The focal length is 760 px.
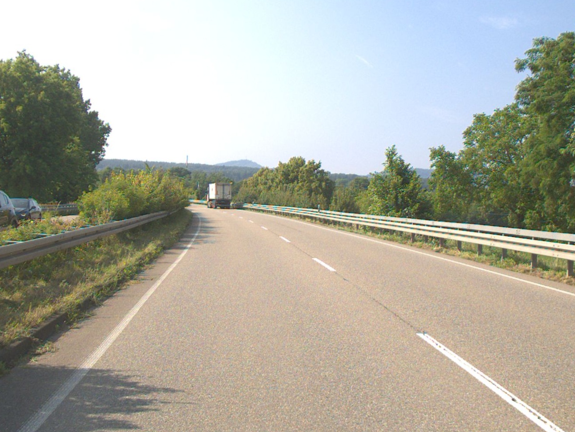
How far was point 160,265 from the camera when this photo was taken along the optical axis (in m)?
17.8

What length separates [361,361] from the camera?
7.50 metres

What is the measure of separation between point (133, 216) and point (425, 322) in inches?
642

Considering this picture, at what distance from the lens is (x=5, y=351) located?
7.01m

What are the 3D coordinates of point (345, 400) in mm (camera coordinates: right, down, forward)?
(462, 1398, 6058)

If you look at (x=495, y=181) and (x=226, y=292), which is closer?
(x=226, y=292)

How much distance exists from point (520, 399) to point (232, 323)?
170 inches

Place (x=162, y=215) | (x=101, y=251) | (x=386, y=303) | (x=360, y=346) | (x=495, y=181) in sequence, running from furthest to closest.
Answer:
(x=495, y=181), (x=162, y=215), (x=101, y=251), (x=386, y=303), (x=360, y=346)

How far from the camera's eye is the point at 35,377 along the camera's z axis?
6.64m

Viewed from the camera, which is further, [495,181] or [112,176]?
[495,181]

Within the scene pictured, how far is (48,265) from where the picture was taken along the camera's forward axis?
1263cm

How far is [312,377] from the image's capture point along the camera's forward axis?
673 cm

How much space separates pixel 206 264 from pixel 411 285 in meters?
5.70

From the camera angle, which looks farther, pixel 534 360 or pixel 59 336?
pixel 59 336

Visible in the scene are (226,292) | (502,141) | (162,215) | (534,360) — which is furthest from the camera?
(502,141)

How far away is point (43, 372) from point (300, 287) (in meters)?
7.16

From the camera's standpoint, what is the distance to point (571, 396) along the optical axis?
20.4 feet

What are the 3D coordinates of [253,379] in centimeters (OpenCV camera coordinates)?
(-30, 137, 671)

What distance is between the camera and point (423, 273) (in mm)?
16279

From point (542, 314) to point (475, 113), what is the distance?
48368mm

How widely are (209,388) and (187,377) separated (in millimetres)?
382

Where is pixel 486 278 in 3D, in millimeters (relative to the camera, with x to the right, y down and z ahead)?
(4077, 1204, 15616)

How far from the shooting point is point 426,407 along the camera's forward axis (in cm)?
577
